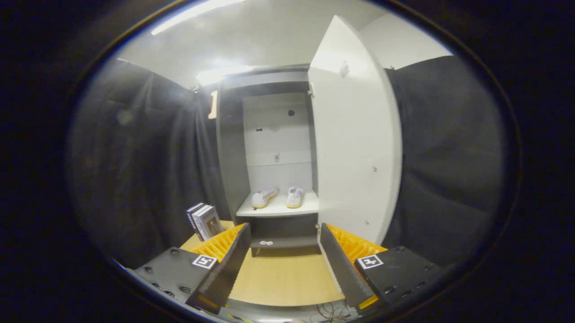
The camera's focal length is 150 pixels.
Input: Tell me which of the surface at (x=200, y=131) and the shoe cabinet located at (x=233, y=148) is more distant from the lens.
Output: The surface at (x=200, y=131).
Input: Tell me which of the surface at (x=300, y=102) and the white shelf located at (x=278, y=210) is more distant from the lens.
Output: The surface at (x=300, y=102).
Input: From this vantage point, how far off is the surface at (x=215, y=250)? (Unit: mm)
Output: Approximately 82 mm.
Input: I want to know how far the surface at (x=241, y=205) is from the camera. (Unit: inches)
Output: Approximately 23.8 in.
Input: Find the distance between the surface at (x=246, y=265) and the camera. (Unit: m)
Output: Approximately 0.529 m.
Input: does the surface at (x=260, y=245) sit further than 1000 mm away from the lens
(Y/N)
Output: N.
